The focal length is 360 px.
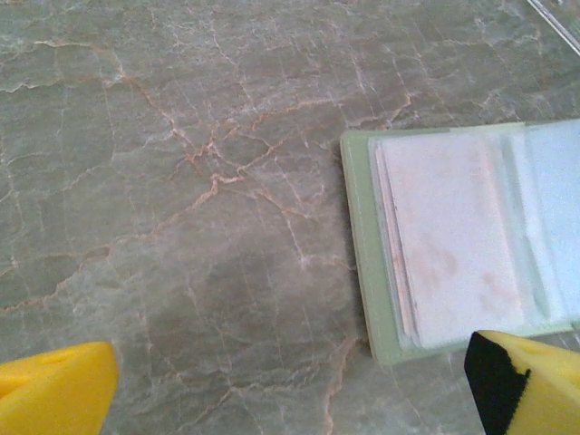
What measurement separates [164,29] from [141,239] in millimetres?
102

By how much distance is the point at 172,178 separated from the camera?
0.523 feet

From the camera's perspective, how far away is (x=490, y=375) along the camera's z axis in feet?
0.27

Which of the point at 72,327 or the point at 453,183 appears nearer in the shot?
the point at 72,327

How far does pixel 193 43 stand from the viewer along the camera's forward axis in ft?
0.56

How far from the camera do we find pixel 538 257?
17.0 cm

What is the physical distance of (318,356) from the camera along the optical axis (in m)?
0.15

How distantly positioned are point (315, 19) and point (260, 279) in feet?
0.44

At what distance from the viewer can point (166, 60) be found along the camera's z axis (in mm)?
168

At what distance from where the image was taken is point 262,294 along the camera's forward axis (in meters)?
0.16

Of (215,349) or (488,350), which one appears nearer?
(488,350)

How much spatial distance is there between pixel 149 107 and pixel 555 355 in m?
0.17

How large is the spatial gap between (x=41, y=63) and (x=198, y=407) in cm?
16.7

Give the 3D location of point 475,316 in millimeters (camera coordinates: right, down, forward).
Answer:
(85, 44, 158)

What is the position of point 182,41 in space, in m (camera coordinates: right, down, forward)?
(-0.050, -0.085, 0.171)

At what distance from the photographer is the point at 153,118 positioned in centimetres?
16.3

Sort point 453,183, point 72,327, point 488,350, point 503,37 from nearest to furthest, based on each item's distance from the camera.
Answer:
point 488,350 → point 72,327 → point 453,183 → point 503,37

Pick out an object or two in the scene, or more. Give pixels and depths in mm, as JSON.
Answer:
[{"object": "pale pinkish credit card", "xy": [449, 245], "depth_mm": 161}, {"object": "card holder", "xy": [361, 245], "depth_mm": 162}]
